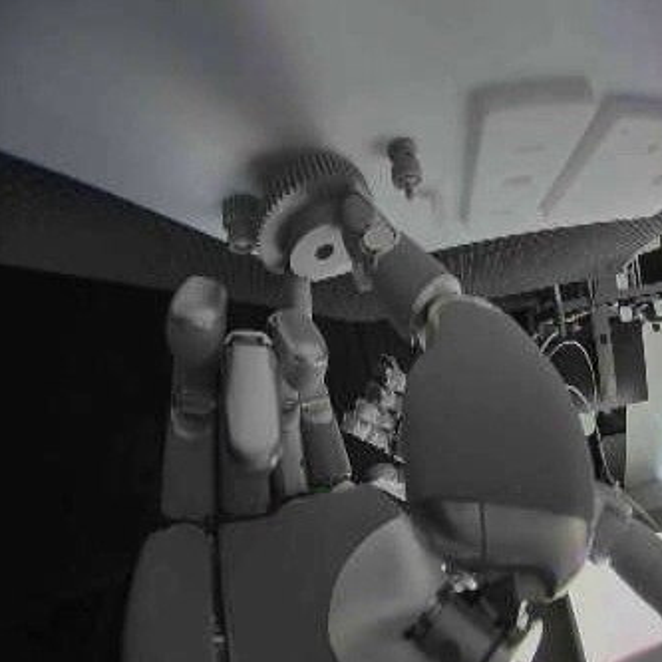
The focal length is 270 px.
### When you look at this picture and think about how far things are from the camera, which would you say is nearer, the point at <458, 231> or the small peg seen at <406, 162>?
The small peg seen at <406, 162>.

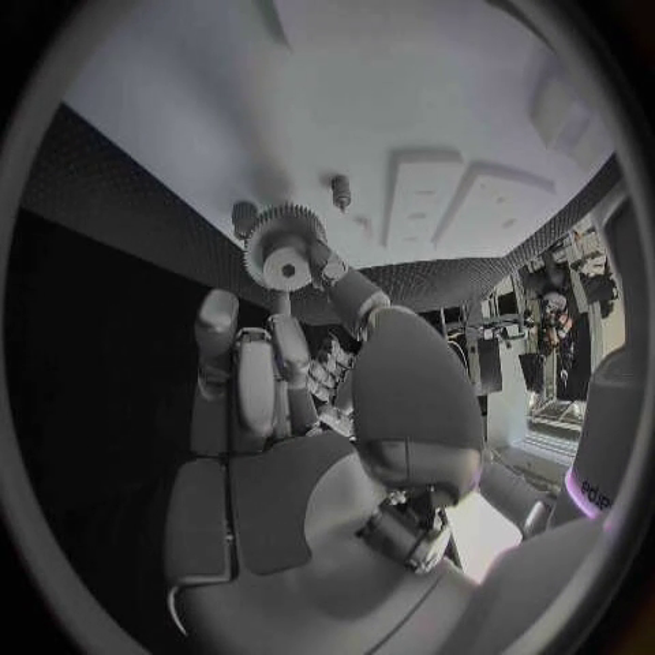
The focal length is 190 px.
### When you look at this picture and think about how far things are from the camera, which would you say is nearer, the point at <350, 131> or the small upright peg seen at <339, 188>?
The point at <350, 131>.

